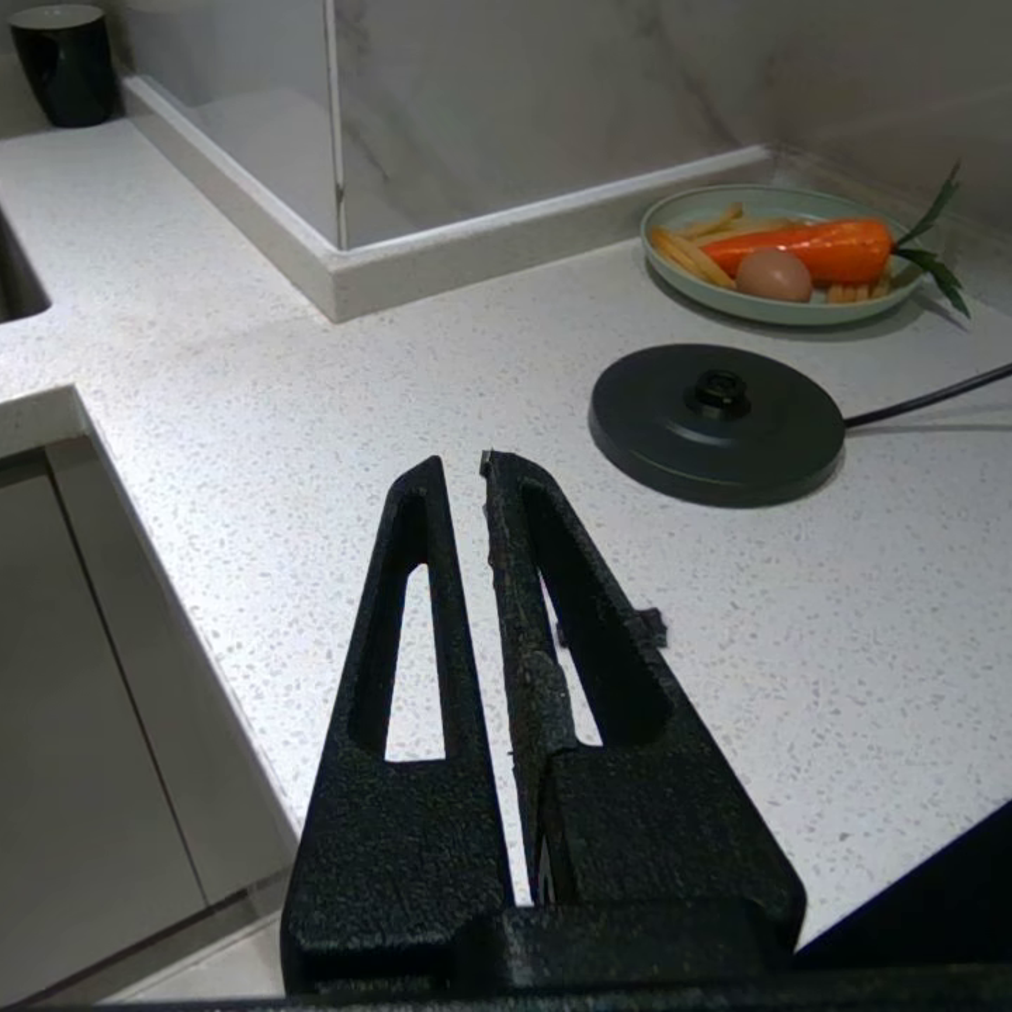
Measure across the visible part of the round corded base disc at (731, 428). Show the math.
Actual span ≈ 13.7 cm
Edge pixels: (589, 409), (844, 443)
Span in pixels = √((844 - 589)² + (443 - 409)²) = 257 px
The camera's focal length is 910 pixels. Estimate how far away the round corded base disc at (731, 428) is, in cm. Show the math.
Distance from the camera = focal length · actual span / span in pixels = 910 · 13.7 / 257 = 48.5 cm
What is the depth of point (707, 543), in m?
0.45
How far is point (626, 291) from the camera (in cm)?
64.2
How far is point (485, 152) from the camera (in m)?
0.61
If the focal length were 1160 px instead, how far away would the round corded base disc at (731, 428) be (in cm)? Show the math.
Distance from the camera = focal length · actual span / span in pixels = 1160 · 13.7 / 257 = 61.8 cm
